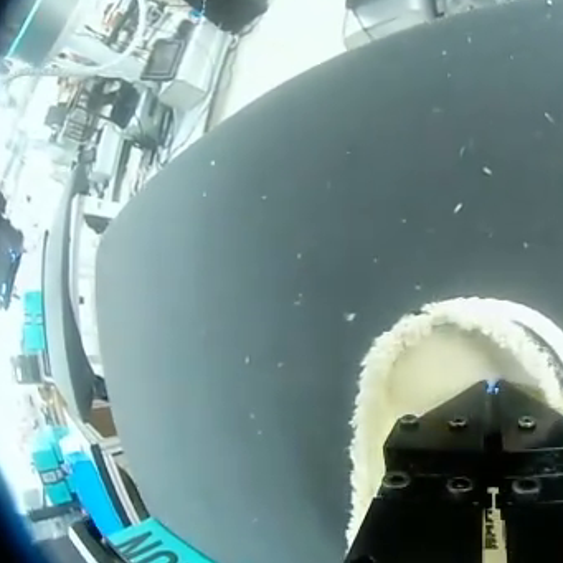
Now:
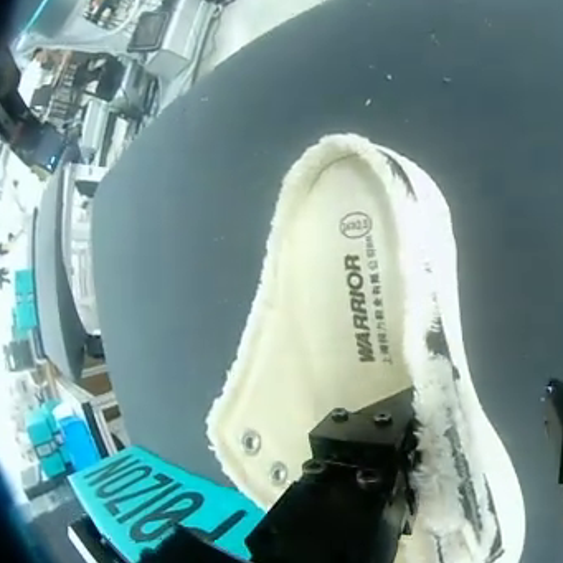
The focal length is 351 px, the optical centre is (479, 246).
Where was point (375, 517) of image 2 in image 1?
on the gripper
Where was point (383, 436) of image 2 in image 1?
on the gripper
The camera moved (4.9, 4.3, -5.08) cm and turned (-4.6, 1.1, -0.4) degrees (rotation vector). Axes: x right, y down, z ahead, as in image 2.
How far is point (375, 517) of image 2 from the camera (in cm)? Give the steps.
Match in image 1: it moves with the camera, so can't triangulate
Depth: about 5.2 cm
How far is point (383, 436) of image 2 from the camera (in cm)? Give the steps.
Match in image 1: it moves with the camera, so can't triangulate
Depth: about 7.3 cm
